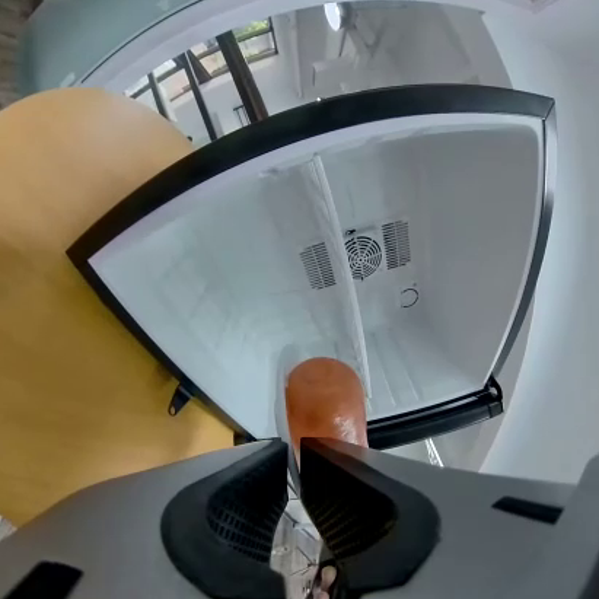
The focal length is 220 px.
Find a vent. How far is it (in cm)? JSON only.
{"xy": [397, 229], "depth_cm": 34.1}
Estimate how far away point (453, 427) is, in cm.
30.4
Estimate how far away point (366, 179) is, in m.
0.289
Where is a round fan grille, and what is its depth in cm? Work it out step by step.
Location: (365, 252)
Opposite edges: (363, 236), (363, 279)
Apparent span = 279 − 236 = 43 px
True span ≈ 7.7 cm
Depth = focal length × true span ÷ apparent span = 220 × 7.7 ÷ 43 = 39.4 cm
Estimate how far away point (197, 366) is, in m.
0.274
